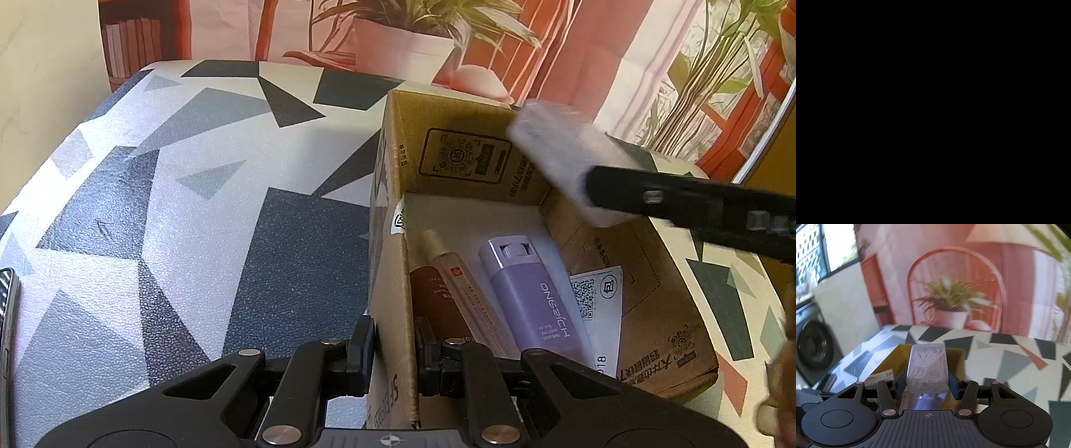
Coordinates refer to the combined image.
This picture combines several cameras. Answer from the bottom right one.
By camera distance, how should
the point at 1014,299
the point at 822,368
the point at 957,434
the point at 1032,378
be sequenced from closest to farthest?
1. the point at 957,434
2. the point at 1032,378
3. the point at 1014,299
4. the point at 822,368

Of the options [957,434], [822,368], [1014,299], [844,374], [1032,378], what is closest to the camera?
[957,434]

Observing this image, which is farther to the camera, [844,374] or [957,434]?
[844,374]

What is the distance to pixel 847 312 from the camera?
112.9 cm

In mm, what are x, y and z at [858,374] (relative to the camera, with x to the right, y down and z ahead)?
(-241, 101, 389)

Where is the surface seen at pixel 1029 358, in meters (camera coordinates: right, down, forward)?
(0.312, 0.042, 0.305)

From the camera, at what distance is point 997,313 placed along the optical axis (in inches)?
16.28

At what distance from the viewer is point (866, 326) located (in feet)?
4.11

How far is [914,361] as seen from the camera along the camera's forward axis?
0.14m

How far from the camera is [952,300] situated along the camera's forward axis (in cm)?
48.0

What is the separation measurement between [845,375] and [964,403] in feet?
1.55

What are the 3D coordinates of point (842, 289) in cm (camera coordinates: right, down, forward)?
(-86.5, -55.6, 100.0)

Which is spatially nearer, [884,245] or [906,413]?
[906,413]

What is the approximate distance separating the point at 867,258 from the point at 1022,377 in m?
0.85

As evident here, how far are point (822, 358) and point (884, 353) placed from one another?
105.6cm

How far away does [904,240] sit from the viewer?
396 mm

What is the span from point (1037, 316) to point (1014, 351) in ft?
0.55

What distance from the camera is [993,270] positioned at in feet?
1.07

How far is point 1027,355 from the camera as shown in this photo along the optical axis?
317 mm

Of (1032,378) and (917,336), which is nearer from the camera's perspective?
(1032,378)

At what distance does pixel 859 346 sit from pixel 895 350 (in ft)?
1.25

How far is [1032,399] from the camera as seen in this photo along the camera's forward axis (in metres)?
0.20

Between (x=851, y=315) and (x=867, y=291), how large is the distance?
2.095 feet
